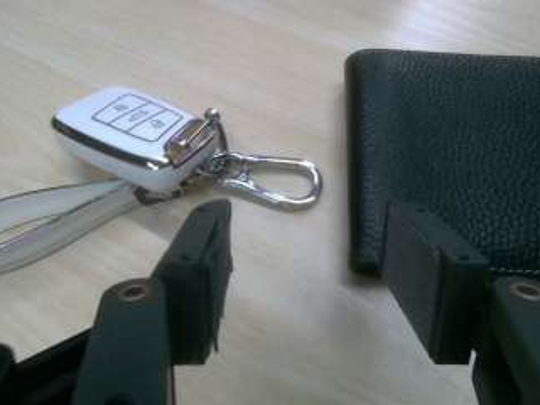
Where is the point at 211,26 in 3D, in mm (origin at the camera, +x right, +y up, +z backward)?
(-30, 92, -190)

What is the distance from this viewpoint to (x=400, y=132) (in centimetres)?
14.8

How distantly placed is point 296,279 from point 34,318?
0.09m

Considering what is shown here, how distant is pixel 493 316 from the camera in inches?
2.47

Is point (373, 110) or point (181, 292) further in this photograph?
point (373, 110)

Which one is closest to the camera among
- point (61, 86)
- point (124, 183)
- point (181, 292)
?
point (181, 292)

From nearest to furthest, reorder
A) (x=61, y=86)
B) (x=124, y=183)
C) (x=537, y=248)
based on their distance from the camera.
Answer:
1. (x=537, y=248)
2. (x=124, y=183)
3. (x=61, y=86)

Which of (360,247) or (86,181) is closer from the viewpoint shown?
(360,247)

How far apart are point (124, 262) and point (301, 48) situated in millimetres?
126

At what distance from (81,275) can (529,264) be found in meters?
0.16

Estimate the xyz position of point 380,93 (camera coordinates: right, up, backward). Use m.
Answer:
(0.048, 0.047, -0.157)

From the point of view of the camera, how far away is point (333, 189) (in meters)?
0.14

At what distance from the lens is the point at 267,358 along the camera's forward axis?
0.385 feet

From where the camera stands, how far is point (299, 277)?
12.9cm

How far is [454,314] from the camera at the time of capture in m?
0.07

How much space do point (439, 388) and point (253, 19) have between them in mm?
181

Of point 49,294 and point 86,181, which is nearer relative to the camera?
point 49,294

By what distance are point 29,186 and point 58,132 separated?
0.112ft

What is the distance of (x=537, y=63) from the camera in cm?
15.9

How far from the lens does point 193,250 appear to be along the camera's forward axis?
73 mm

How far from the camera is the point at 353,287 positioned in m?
0.12

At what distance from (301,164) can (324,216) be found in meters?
0.02

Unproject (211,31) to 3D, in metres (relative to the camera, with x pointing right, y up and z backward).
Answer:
(-0.030, 0.088, -0.188)
